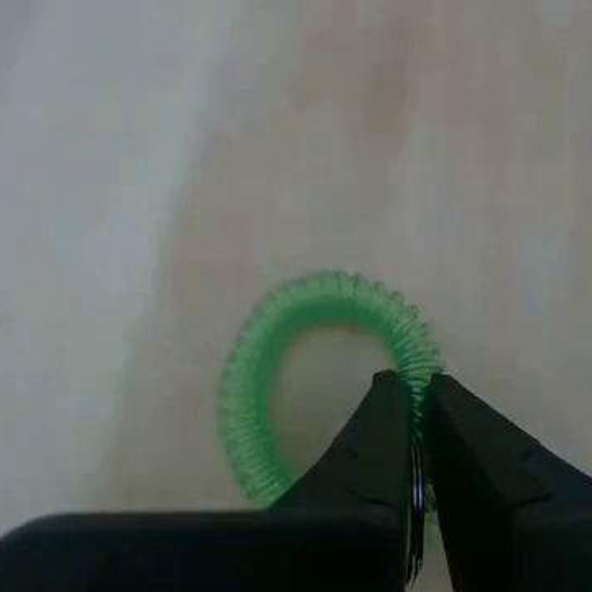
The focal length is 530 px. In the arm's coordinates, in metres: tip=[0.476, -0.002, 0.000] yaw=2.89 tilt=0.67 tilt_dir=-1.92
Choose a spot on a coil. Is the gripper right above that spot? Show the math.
Coil: pixel (411, 365)
Spot straight below the gripper: (411, 395)
Gap right in the picture: about 0.001 m
Gap up in the picture: about 0.005 m
Picture right, in the arm's axes = (cos(yaw), sin(yaw)) = (cos(2.89), sin(2.89)) = (-0.969, 0.249)
Picture up, in the arm's axes = (-sin(yaw), cos(yaw)) = (-0.249, -0.969)
Move = gap right * picture right + gap up * picture up = 0.001 * (-0.969, 0.249) + 0.005 * (-0.249, -0.969) = (-0.002, -0.005) m
New position = tip + move = (0.476, -0.002) + (-0.002, -0.005) = (0.474, -0.007) m
Distance to move = sqrt((-0.002)^2 + (-0.005)^2) = 0.005 m
Lined up (within 0.02 m)? 0.005 < 0.02, so yes
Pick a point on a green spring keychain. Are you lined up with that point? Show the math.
Green spring keychain: pixel (263, 362)
Spot straight below the gripper: (411, 395)
Gap right in the picture: about -0.030 m
Gap up in the picture: about 0.006 m
Picture right, in the arm's axes = (cos(yaw), sin(yaw)) = (cos(2.89), sin(2.89)) = (-0.969, 0.249)
Picture up, in the arm's axes = (-sin(yaw), cos(yaw)) = (-0.249, -0.969)
Move = gap right * picture right + gap up * picture up = -0.030 * (-0.969, 0.249) + 0.006 * (-0.249, -0.969) = (0.028, -0.013) m
New position = tip + move = (0.476, -0.002) + (0.028, -0.013) = (0.504, -0.015) m
Distance to move = sqrt(0.028^2 + (-0.013)^2) = 0.031 m
Lined up (within 0.02 m)? 0.031 >= 0.02, so no
